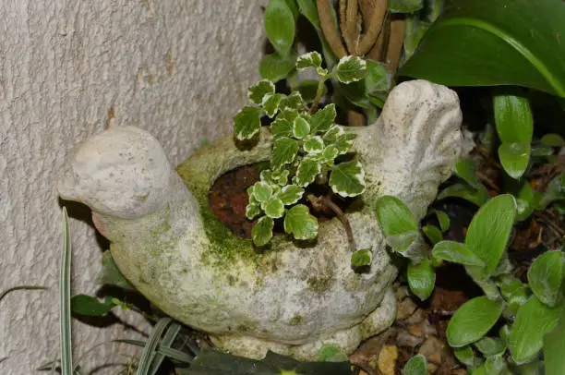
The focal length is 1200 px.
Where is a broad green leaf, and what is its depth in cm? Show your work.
Pixel: (491, 231)
Edges: (480, 272), (503, 194)
Size in the image = √((503 − 480)² + (272 − 194)²) = 81 px
Real size ≈ 6.1 cm
Distance from the camera = focal length × real size / size in the image = 1200 × 6.1 / 81 = 90.4 cm
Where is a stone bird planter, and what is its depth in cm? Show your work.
Pixel: (274, 274)
Edges: (111, 249), (426, 208)
Size in the image = √((426 − 111)² + (249 − 208)²) = 318 px
Real size ≈ 24.7 cm
Distance from the camera = focal length × real size / size in the image = 1200 × 24.7 / 318 = 93.2 cm
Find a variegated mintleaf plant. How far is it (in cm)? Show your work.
Pixel: (299, 150)
Edges: (268, 242), (319, 55)
Size in the image = √((319 − 268)² + (242 − 55)²) = 194 px
Real size ≈ 14.8 cm
Distance from the camera = focal length × real size / size in the image = 1200 × 14.8 / 194 = 91.5 cm
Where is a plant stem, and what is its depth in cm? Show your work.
Pixel: (318, 93)
Edges: (311, 114), (328, 74)
Size in the image = √((328 − 311)² + (114 − 74)²) = 43 px
Real size ≈ 3.4 cm
Distance from the camera = focal length × real size / size in the image = 1200 × 3.4 / 43 = 94.9 cm
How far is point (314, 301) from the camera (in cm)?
93.6
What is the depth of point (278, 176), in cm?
92.5
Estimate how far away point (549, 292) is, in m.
0.89
